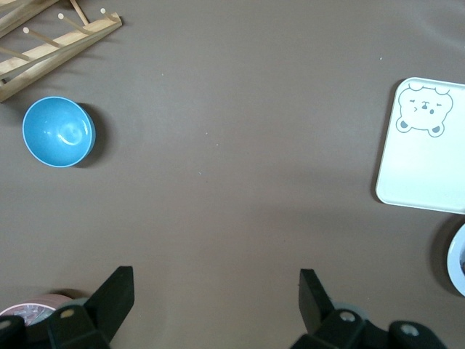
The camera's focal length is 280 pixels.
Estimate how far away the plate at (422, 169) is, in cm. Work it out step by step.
Actual span ≈ 27.1 cm
Opposite edges: (419, 208), (436, 80)
Apparent span = √((436 − 419)² + (208 − 80)²) = 129 px
Distance = focal length × actual span / apparent span = 280 × 27.1 / 129 = 58.8 cm
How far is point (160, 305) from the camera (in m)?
0.643
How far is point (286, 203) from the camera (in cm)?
61.4
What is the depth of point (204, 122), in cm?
59.0
